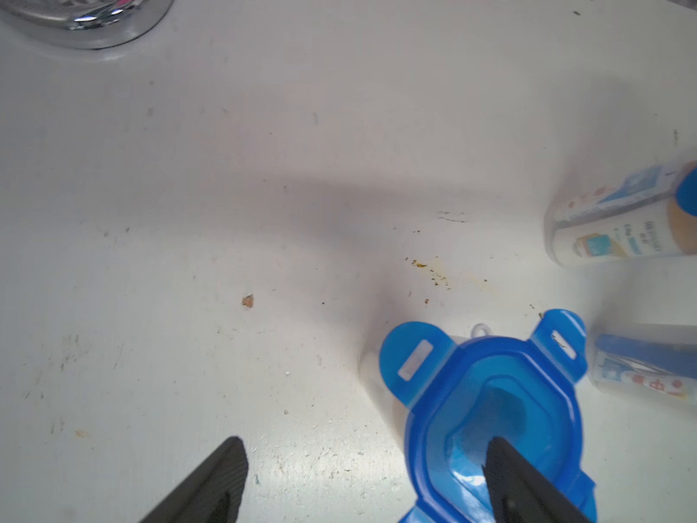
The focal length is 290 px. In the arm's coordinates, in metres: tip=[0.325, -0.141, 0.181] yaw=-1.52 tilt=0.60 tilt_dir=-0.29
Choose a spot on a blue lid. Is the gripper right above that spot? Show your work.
Blue lid: pixel (490, 387)
Where the gripper would land: (310, 359)
Offset right in the image ≈ 0.069 m
Offset up in the image ≈ 0.007 m (as if seen from straight overhead; perspective puts the point's pixel below the landing spot)
Image right, in the arm's axes = (cos(yaw), sin(yaw)) = (cos(-1.52), sin(-1.52)) = (0.051, -0.999)
Image up, in the arm's axes = (-sin(yaw), cos(yaw)) = (0.999, 0.051)
Move = offset right · image right + offset up · image up = 0.069 · (0.051, -0.999) + 0.007 · (0.999, 0.051) = (0.011, -0.069) m
New position = tip + move = (0.325, -0.141) + (0.011, -0.069) = (0.336, -0.210) m
Distance to move = √(0.011² + (-0.069)²) = 0.070 m
Lined up (within 0.02 m)? 0.070 ≥ 0.02, so no
